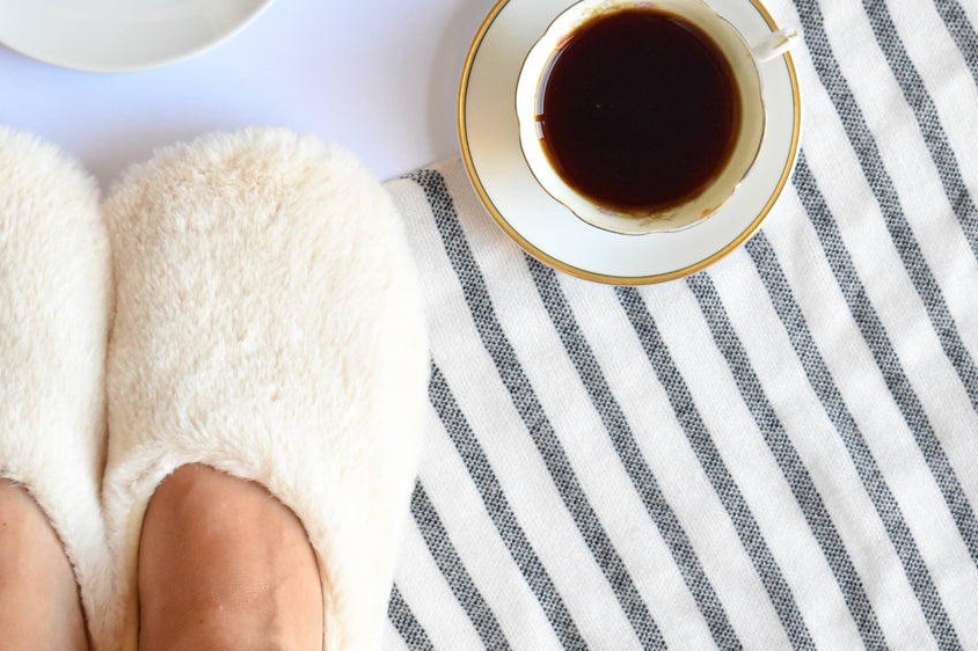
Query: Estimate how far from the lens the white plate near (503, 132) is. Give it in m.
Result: It's roughly 0.710 m from the lens.
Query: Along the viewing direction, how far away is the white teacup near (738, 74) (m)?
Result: I'd estimate 0.676 m.
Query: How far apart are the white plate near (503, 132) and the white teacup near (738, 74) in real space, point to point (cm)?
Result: Somewhere around 10.4 cm.
